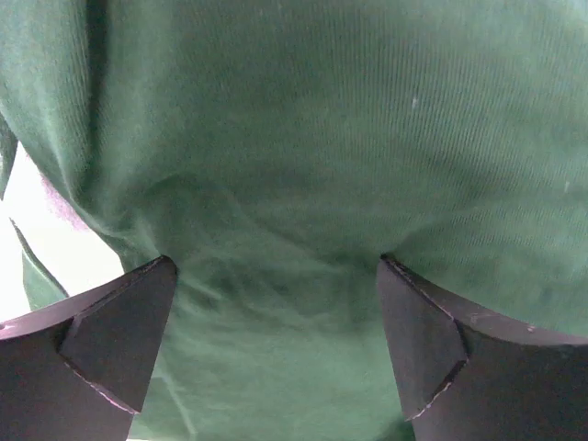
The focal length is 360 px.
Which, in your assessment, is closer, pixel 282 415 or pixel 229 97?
pixel 229 97

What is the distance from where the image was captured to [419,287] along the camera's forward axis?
10.5 cm

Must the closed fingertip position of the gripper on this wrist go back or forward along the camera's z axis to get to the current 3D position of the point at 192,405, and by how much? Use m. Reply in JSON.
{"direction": "forward", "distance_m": 0.055}

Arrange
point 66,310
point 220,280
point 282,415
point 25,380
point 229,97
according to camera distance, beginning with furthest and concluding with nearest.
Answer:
point 282,415
point 220,280
point 229,97
point 66,310
point 25,380

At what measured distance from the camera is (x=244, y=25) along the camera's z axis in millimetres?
97

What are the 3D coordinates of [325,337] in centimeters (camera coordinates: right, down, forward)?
(1.8, 5.2, 16.4)

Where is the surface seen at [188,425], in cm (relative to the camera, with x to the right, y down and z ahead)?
(-6.0, 12.3, 21.7)

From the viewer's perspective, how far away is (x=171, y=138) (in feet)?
0.38

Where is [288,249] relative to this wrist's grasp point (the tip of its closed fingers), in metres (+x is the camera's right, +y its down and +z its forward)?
(0.006, -0.007, -0.012)

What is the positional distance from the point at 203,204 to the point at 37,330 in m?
0.07

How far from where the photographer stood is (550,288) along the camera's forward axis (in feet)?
0.50

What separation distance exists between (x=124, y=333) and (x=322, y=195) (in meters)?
0.07

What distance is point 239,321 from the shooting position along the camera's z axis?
15.8 centimetres

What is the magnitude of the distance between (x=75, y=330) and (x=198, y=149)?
0.06 m

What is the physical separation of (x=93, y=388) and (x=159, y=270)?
0.05 metres

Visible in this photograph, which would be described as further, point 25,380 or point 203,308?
point 203,308

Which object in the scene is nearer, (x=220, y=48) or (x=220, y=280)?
(x=220, y=48)

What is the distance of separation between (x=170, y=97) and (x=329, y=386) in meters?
0.16

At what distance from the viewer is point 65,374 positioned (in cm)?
7.8

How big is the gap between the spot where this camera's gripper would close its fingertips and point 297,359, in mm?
58

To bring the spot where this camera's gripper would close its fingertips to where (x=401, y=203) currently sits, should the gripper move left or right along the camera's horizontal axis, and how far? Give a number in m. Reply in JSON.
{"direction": "right", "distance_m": 0.045}

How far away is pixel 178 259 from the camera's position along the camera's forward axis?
0.463ft

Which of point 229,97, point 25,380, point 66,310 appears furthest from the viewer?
point 229,97

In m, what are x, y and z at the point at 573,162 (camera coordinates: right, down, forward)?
(0.095, -0.020, 0.118)

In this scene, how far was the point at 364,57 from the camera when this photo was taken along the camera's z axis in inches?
3.96

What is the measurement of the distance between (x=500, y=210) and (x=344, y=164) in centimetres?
6.0

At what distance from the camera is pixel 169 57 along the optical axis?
0.335 feet
